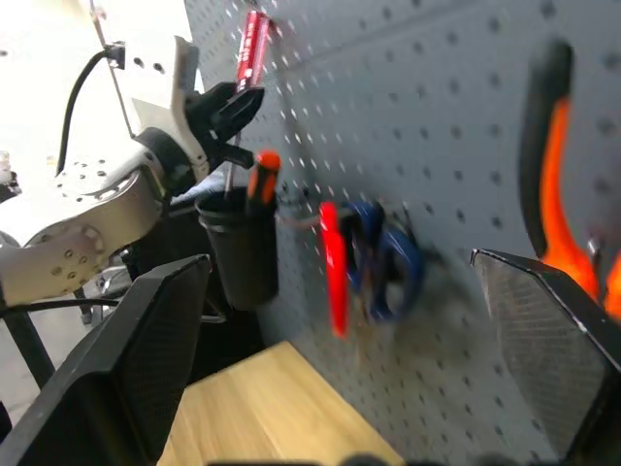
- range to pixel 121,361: 6.1 cm
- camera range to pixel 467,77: 19.2 cm
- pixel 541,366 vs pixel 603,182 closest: Pixel 541,366
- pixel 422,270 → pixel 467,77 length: 12.6 cm
